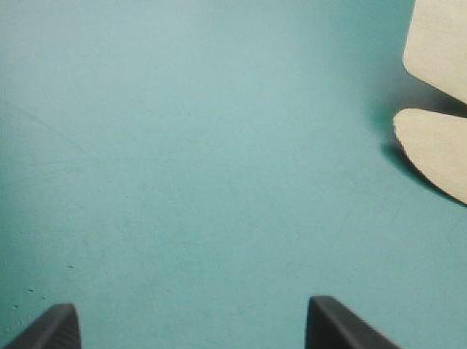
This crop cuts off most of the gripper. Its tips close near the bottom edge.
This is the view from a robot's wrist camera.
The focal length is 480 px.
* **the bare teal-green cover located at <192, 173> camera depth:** 38.9 cm
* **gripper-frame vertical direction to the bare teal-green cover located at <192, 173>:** down
